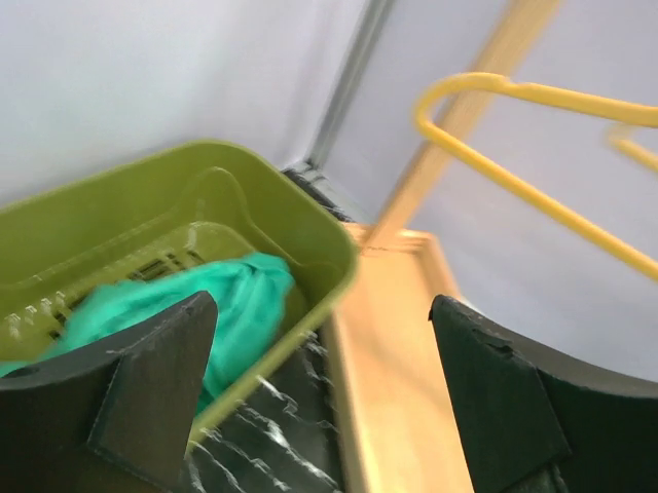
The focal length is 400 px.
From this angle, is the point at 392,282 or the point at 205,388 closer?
the point at 205,388

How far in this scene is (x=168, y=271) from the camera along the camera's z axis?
55.0 cm

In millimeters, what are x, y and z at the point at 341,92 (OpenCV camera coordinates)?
(22, -301, 763)

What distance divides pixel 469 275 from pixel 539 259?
0.14 meters

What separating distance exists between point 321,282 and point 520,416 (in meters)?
0.47

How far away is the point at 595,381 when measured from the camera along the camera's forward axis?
7.2 centimetres

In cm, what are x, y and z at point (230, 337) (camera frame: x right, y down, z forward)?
(-10.0, 8.8, 40.3)

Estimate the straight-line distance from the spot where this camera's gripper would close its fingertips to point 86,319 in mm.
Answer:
350

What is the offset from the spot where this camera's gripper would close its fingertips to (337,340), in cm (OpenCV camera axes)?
(1.2, 10.2, 39.0)

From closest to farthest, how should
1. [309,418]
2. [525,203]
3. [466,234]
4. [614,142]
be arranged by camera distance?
1. [309,418]
2. [614,142]
3. [525,203]
4. [466,234]

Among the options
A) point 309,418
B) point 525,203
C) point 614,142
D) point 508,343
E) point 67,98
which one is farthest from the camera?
point 525,203

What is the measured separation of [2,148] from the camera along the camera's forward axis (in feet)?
1.18

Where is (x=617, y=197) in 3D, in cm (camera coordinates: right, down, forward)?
(42.9, -7.9, 59.3)

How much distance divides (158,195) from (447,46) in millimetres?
493

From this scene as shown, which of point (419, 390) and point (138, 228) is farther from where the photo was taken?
point (419, 390)

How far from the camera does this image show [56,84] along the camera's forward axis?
1.177 feet

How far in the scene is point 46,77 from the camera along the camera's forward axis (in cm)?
34.8

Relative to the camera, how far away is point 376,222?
669 mm

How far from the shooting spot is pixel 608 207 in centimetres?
60.6

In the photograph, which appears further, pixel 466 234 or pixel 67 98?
pixel 466 234

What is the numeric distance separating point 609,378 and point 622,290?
0.71 m

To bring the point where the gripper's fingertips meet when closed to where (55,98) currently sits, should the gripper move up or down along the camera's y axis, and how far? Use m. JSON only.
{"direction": "up", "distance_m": 0.160}

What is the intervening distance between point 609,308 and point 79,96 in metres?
0.81

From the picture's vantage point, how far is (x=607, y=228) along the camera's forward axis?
2.032 feet

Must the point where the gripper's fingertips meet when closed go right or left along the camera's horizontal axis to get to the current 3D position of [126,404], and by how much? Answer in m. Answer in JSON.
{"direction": "left", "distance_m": 0.041}

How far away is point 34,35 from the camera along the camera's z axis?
12.59 inches

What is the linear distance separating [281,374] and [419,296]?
0.958 ft
